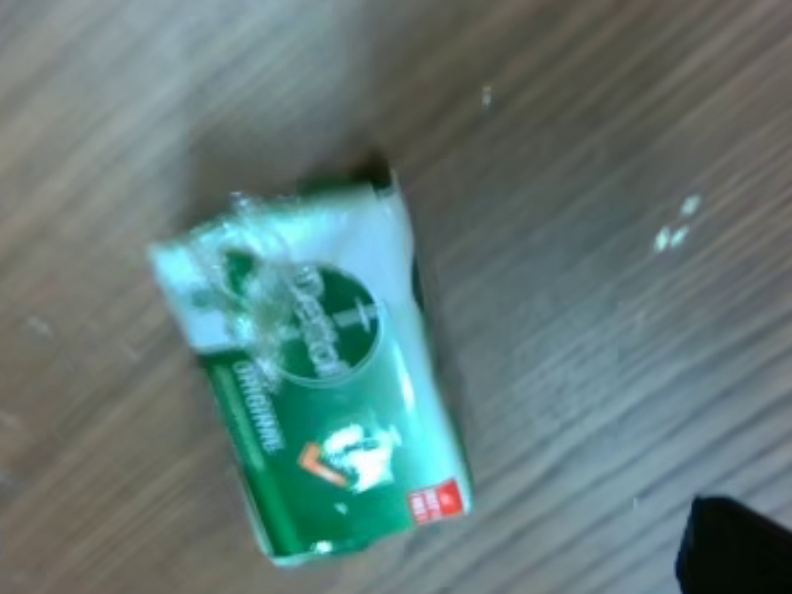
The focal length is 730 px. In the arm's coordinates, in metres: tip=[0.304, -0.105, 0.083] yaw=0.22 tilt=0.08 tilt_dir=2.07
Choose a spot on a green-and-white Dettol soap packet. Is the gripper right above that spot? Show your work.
Green-and-white Dettol soap packet: pixel (284, 278)
Spot straight below the gripper: (334, 329)
Offset right in the picture ≈ -0.010 m
Offset up in the picture ≈ 0.011 m
Picture right, in the arm's axes = (cos(yaw), sin(yaw)) = (cos(0.22), sin(0.22)) = (0.976, 0.218)
Picture up, in the arm's axes = (-sin(yaw), cos(yaw)) = (-0.218, 0.976)
Move = offset right × picture right + offset up × picture up = -0.010 × (0.976, 0.218) + 0.011 × (-0.218, 0.976) = (-0.012, 0.009) m
New position = tip + move = (0.304, -0.105) + (-0.012, 0.009) = (0.292, -0.096) m
Length of the move = √((-0.012)² + 0.009²) = 0.015 m
Lined up (within 0.02 m)? 0.015 < 0.02, so yes
